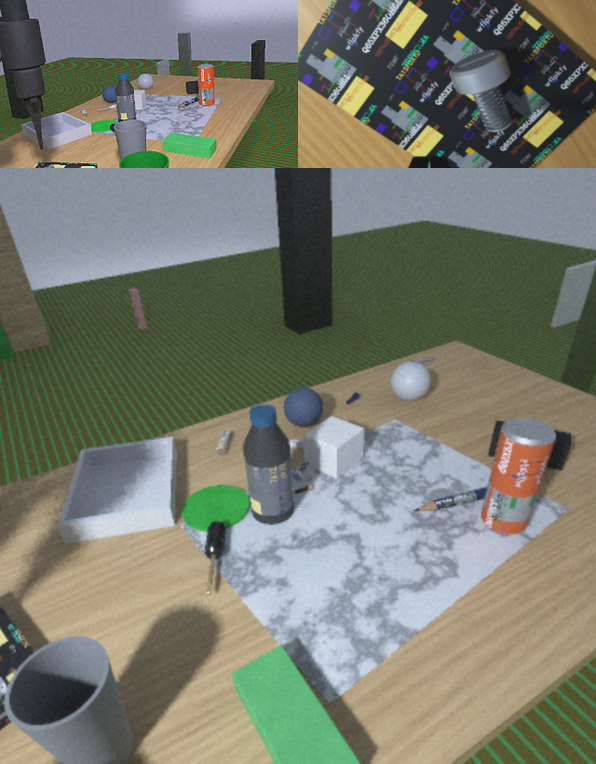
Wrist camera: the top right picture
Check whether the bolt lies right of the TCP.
yes
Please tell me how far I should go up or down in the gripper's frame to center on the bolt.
21 mm up
